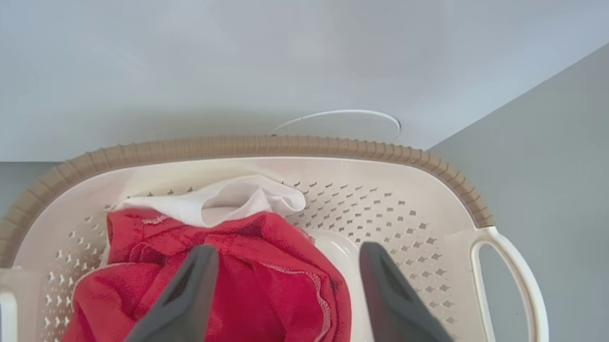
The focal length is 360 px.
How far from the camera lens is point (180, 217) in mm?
222

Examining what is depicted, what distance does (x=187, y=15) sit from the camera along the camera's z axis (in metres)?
0.156

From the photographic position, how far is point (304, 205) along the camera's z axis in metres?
0.285

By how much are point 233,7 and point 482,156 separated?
1.459 feet

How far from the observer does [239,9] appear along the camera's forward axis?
0.504ft

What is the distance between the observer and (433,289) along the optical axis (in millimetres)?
271

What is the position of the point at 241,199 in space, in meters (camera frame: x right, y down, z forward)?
(-0.043, 0.020, 0.247)

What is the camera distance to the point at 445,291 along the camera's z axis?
262mm

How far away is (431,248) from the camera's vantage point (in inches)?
10.73

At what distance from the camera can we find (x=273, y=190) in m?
0.259

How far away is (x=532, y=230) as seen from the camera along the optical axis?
498mm

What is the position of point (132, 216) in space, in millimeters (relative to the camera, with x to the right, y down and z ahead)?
(-110, 29, 224)

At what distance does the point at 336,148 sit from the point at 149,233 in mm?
130

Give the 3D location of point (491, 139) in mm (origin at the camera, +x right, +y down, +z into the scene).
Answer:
(260, -42, 518)
